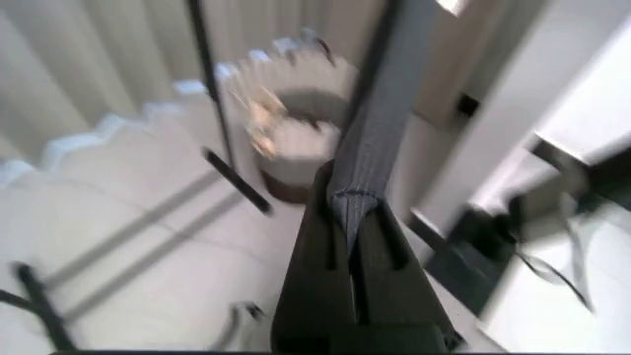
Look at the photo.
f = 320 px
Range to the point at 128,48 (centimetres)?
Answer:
The depth is 124.8 centimetres.
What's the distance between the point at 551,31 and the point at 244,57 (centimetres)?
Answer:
Roughly 139.2 centimetres.
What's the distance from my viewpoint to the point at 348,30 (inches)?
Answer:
About 64.3 inches from the camera.
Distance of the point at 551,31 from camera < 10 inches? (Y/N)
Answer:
N
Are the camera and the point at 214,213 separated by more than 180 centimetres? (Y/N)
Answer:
N
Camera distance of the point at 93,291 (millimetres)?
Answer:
It's roughly 1003 millimetres from the lens.
